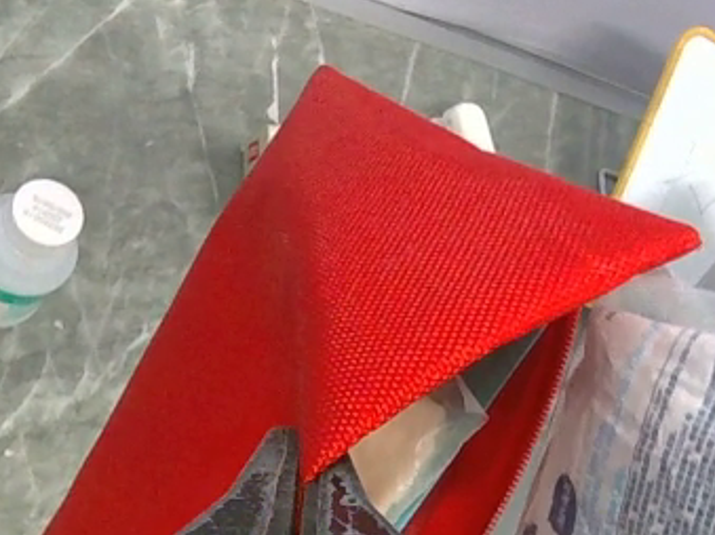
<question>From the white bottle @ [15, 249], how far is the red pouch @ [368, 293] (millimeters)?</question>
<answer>229mm.</answer>
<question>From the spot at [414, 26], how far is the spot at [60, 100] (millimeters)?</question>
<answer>289mm.</answer>
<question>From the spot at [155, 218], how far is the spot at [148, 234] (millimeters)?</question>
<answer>11mm.</answer>
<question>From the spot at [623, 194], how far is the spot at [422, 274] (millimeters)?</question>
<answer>486mm.</answer>
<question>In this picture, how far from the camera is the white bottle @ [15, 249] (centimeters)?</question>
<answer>33.7cm.</answer>
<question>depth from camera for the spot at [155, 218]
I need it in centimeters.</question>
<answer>47.1cm.</answer>
